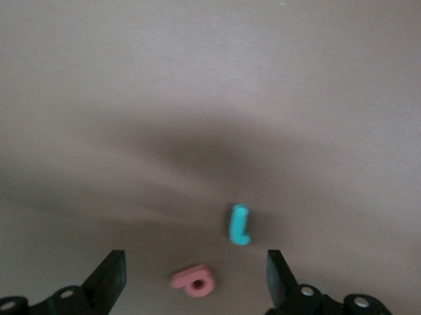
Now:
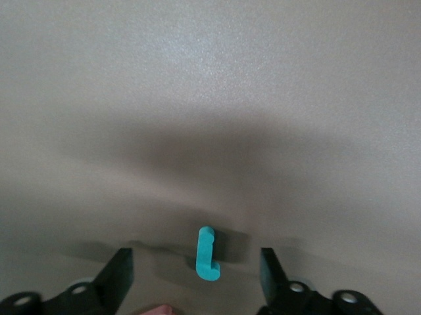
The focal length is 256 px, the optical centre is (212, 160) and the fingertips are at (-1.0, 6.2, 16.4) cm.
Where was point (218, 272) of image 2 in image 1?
[249, 237]
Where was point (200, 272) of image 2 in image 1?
[232, 238]
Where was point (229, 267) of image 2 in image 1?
[256, 235]
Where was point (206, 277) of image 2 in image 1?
[238, 242]
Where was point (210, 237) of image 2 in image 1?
[243, 212]
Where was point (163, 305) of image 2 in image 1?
[201, 264]
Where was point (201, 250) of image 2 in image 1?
[235, 220]
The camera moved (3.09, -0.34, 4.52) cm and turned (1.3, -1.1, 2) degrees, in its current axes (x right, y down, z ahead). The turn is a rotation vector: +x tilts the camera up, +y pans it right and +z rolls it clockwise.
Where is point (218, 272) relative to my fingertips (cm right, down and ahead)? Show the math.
Same point in image 1: (249, 237)
Lens distortion: small
Corrected for the turn = (249, 237) rotated by (-1.3, 1.1, -2) degrees = (257, 242)
Shift in x = 257 - 218 = 39 px
Pixels from centre = 257 - 212 = 45 px
Depth = (focal length × move right - pixels from centre × move ahead) / shift = (256 × 3.09 - 45 × 4.52) / 39 = (791.04 - 203.4) / 39 = 587.64 / 39 = 15.1 cm
Right of the camera = (x - centre x) × depth / focal length = (218 - 212) × 15.1 / 256 = 0.4 cm
Down from the camera = (y - centre y) × depth / focal length = (272 - 160) × 15.1 / 256 = 6.6 cm
Offset = (right, down, depth) - fingertips = (0.4, 6.6, 15.1) - (-1.0, 6.2, 16.4) = (1.4, 0.4, -1.3) cm
Between the fingers? yes
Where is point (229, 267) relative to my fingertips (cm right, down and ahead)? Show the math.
Same point in image 1: (256, 235)
Lens distortion: small
Corrected for the turn = (256, 235) rotated by (-1.3, 1.1, -2) degrees = (264, 240)
Shift in x = 264 - 229 = 35 px
Pixels from centre = 264 - 212 = 52 px
Depth = (focal length × move right - pixels from centre × move ahead) / shift = (256 × 3.09 - 52 × 4.52) / 35 = (791.04 - 235.04) / 35 = 556 / 35 = 15.9 cm
Right of the camera = (x - centre x) × depth / focal length = (229 - 212) × 15.9 / 256 = 1.1 cm
Down from the camera = (y - centre y) × depth / focal length = (267 - 160) × 15.9 / 256 = 6.6 cm
Offset = (right, down, depth) - fingertips = (1.1, 6.6, 15.9) - (-1.0, 6.2, 16.4) = (2.1, 0.4, -0.5) cm
Between the fingers? maybe
